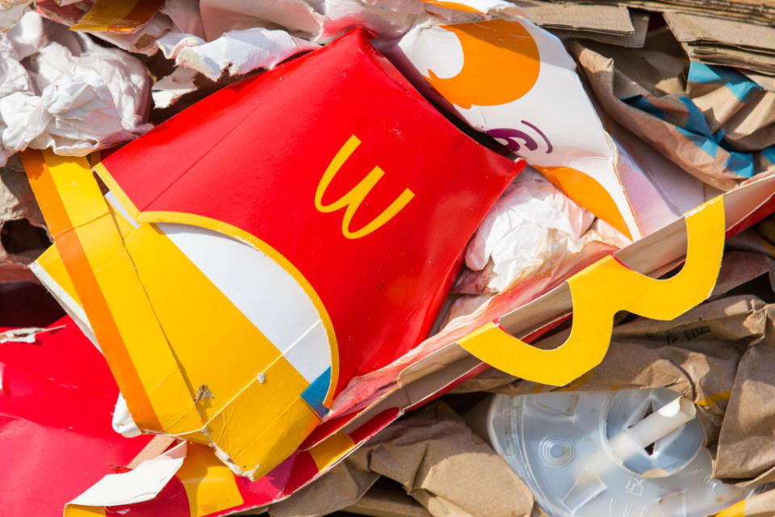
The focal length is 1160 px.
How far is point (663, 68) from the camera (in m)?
0.456
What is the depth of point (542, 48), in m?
0.412
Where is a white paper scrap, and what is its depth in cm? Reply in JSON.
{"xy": [134, 481], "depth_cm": 41.4}
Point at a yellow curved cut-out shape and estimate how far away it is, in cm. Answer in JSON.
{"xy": [609, 300], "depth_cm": 39.9}
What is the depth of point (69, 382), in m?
0.454
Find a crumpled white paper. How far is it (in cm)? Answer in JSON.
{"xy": [527, 235], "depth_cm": 42.5}
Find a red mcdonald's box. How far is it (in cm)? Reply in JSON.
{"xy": [266, 248], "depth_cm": 39.4}
